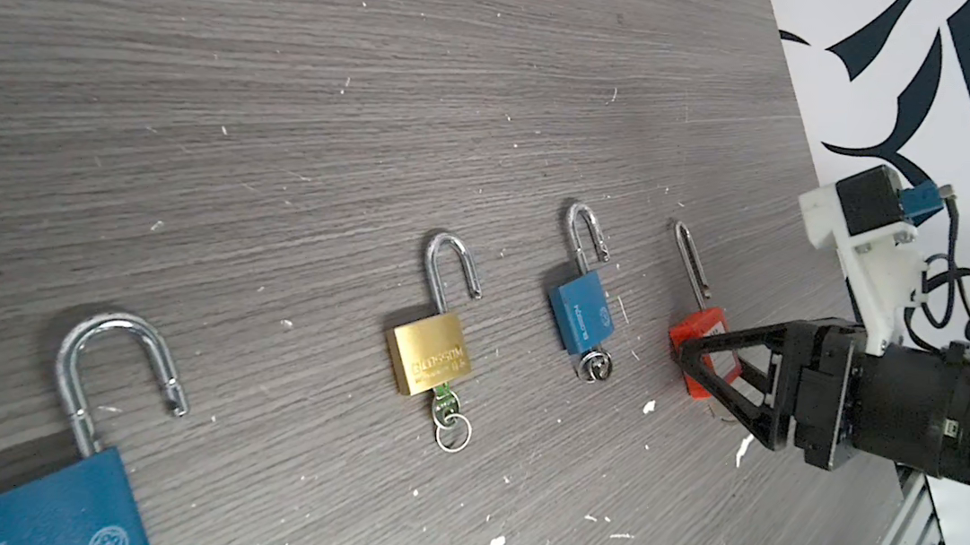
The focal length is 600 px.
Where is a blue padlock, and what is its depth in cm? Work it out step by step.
Location: (578, 300)
Endpoints: (574, 201), (585, 380)
Size in pixels = √((585 − 574)² + (380 − 201)²) = 179 px
True size ≈ 9.5 cm
Distance = focal length × true size / size in pixels = 600 × 9.5 / 179 = 31.8 cm
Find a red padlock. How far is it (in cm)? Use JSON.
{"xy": [703, 323], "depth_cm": 39.7}
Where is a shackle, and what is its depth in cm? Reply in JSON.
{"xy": [100, 323], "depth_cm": 18.4}
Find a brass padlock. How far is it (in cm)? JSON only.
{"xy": [429, 353], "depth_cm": 25.5}
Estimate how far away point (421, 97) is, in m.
0.291
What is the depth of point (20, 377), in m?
0.172
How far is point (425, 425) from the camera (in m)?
0.260
